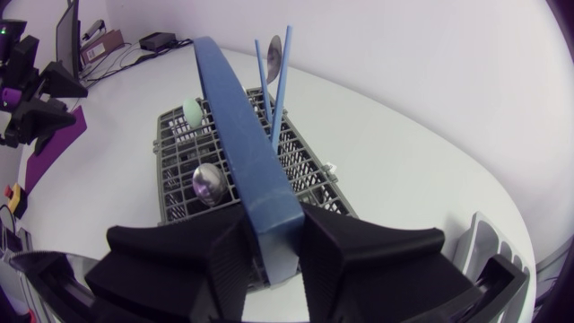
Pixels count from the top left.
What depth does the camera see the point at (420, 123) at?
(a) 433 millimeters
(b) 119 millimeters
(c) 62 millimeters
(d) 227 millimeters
a
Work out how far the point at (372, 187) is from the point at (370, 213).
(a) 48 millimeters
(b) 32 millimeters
a
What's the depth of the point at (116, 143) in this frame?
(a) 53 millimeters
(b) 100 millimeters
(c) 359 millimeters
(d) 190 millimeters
c
